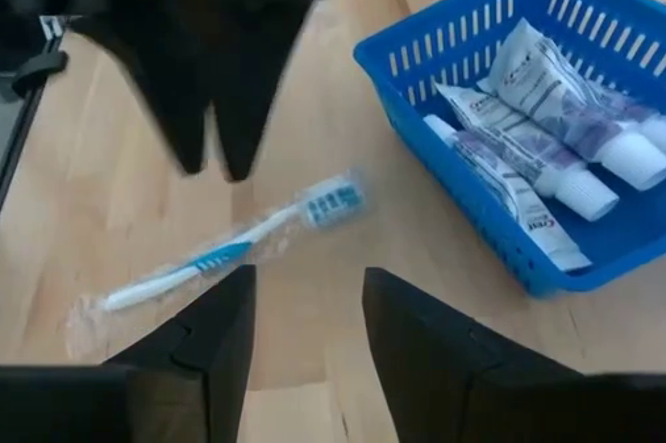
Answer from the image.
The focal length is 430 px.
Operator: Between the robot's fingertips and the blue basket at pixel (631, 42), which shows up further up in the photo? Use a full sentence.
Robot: In the photo, the blue basket at pixel (631, 42) appears further up.
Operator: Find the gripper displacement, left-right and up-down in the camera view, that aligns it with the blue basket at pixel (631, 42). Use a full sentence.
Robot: Relative to where the gripper currently aims, the blue basket lies 148 mm right and 59 mm up.
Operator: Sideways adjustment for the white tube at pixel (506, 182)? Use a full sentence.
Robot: Seen from the wrist camera, the white tube at pixel (506, 182) is offset from the fingertips by 92 mm right.
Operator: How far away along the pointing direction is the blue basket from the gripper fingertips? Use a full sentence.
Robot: Along where the gripper points, the separation between its tips and the blue basket is 109 mm.
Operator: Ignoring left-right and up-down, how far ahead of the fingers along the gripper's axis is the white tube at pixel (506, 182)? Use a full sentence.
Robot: The approach-axis offset between the TCP and the white tube at pixel (506, 182) is 87 mm.
